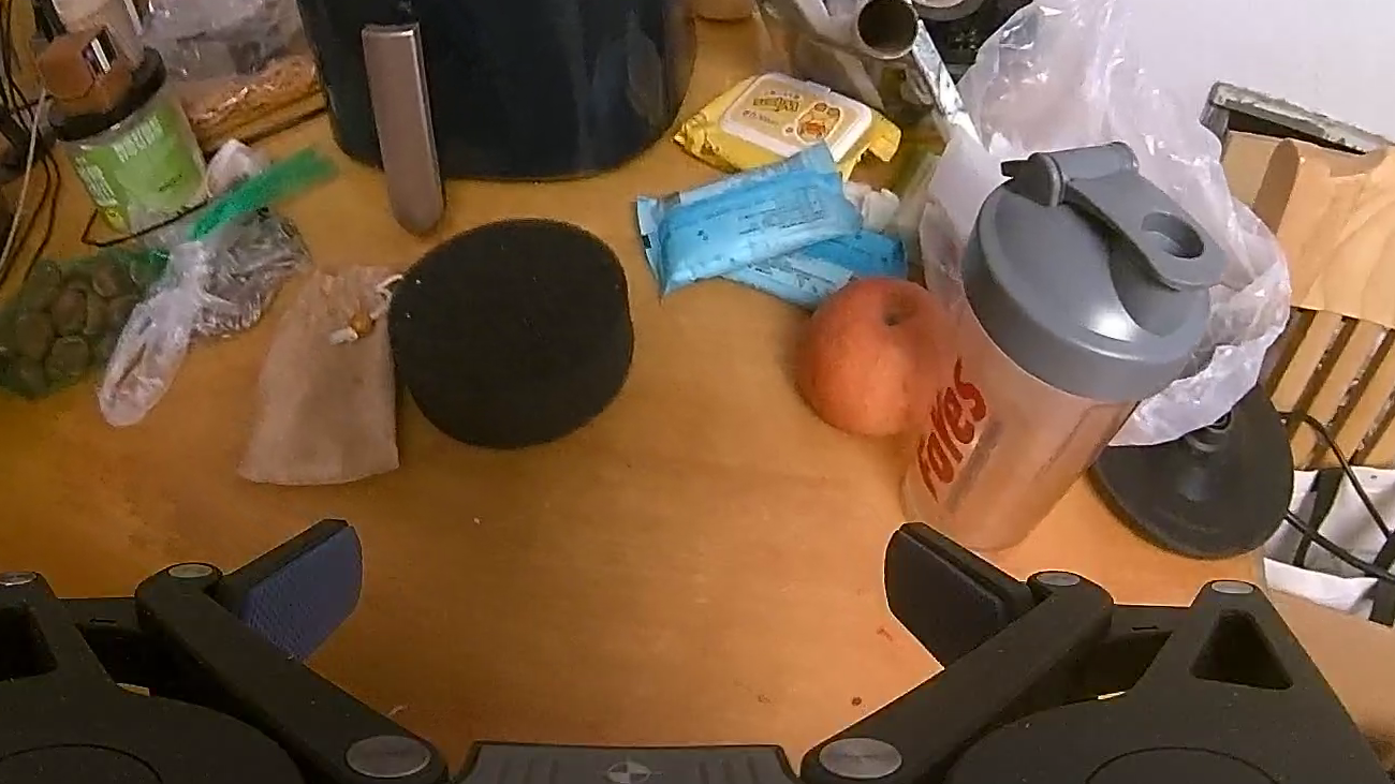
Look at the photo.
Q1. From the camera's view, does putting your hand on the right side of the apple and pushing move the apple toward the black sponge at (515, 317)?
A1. yes

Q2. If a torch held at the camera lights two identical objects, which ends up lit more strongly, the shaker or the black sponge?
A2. the shaker

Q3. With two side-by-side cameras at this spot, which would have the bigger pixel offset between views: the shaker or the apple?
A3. the shaker

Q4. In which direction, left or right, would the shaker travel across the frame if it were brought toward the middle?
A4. left

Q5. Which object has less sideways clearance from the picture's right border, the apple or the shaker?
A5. the shaker

